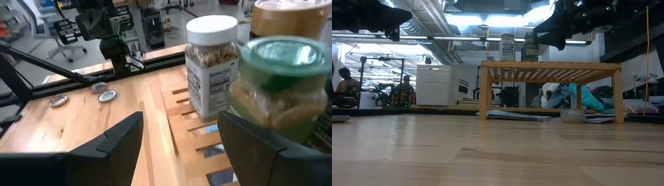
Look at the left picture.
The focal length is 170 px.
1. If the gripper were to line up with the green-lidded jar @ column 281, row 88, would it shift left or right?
right
